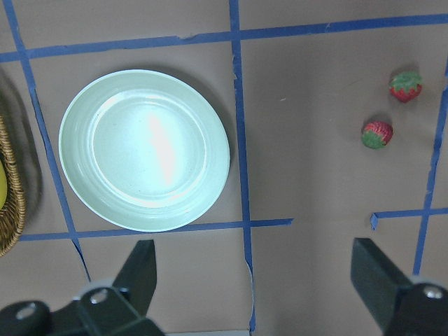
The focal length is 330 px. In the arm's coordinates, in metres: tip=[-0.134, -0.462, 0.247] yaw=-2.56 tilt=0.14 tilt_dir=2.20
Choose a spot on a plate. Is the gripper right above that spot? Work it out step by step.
Plate: pixel (145, 157)
Going straight down, the gripper lands at: (241, 128)
Gap right in the image ≈ -0.117 m
Gap up in the image ≈ -0.033 m
Image right, in the arm's axes = (cos(yaw), sin(yaw)) = (cos(-2.56), sin(-2.56)) = (-0.836, -0.549)
Image up, in the arm's axes = (-sin(yaw), cos(yaw)) = (0.549, -0.836)
Move = gap right · image right + gap up · image up = -0.117 · (-0.836, -0.549) + (-0.033) · (0.549, -0.836) = (0.080, 0.092) m
Goal = tip + move = (-0.134, -0.462) + (0.080, 0.092) = (-0.054, -0.370) m
Distance to move = √(0.080² + 0.092²) = 0.122 m
Lined up (within 0.02 m)? 0.122 ≥ 0.02, so no
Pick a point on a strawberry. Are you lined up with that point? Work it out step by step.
Strawberry: pixel (404, 87)
Going straight down, the gripper lands at: (241, 128)
Gap right in the image ≈ 0.173 m
Gap up in the image ≈ 0.048 m
Image right, in the arm's axes = (cos(yaw), sin(yaw)) = (cos(-2.56), sin(-2.56)) = (-0.836, -0.549)
Image up, in the arm's axes = (-sin(yaw), cos(yaw)) = (0.549, -0.836)
Move = gap right · image right + gap up · image up = 0.173 · (-0.836, -0.549) + 0.048 · (0.549, -0.836) = (-0.118, -0.135) m
Goal = tip + move = (-0.134, -0.462) + (-0.118, -0.135) = (-0.252, -0.597) m
Distance to move = √((-0.118)² + (-0.135)²) = 0.179 m
Lined up (within 0.02 m)? 0.179 ≥ 0.02, so no
